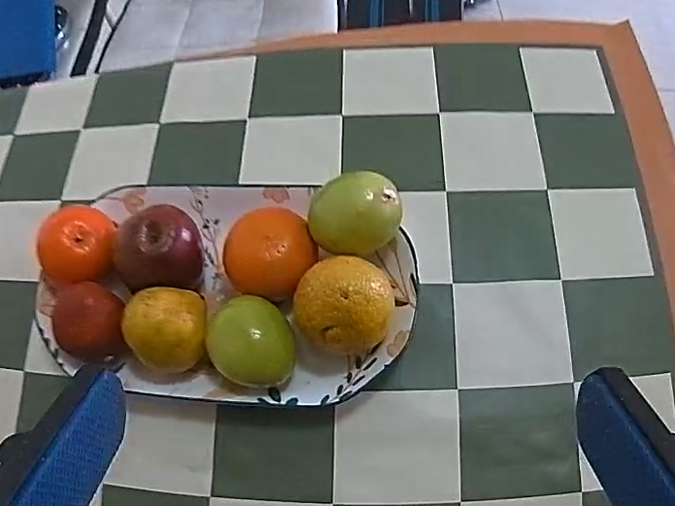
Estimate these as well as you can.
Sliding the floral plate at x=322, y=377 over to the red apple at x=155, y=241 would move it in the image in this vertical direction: up.
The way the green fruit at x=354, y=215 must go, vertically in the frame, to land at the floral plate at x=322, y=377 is down.
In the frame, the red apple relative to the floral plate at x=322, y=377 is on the left.
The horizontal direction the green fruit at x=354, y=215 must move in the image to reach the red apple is left.
